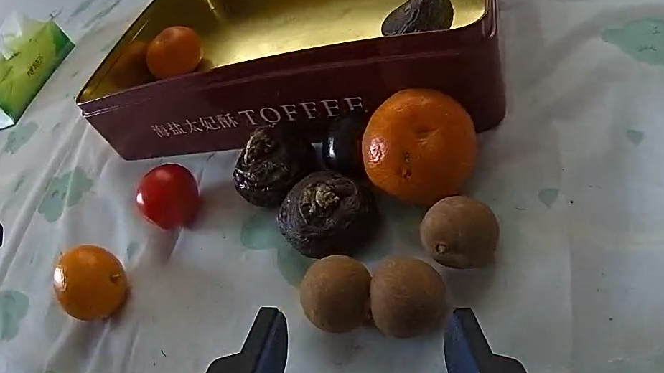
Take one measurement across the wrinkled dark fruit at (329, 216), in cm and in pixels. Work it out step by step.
Physical span ~ 3.5 cm
Edges: (284, 200), (373, 233)
Span in pixels = sqrt((373 - 284)**2 + (233 - 200)**2) = 95 px
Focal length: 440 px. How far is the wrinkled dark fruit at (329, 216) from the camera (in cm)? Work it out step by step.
Distance = focal length * physical span / span in pixels = 440 * 3.5 / 95 = 16.2 cm
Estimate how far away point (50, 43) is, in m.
0.416
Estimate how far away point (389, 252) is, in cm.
15.9
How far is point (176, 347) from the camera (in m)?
0.162
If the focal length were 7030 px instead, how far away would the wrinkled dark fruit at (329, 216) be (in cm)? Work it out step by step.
Distance = focal length * physical span / span in pixels = 7030 * 3.5 / 95 = 259.0 cm
